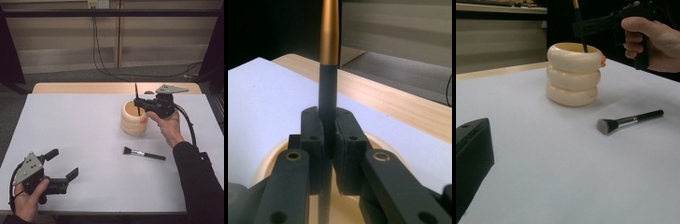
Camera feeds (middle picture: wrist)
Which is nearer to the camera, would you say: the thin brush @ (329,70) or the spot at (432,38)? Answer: thin brush @ (329,70)
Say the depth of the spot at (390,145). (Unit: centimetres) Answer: 26.9
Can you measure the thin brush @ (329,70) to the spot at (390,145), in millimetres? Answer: 203
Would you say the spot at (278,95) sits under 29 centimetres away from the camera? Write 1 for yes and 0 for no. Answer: 0
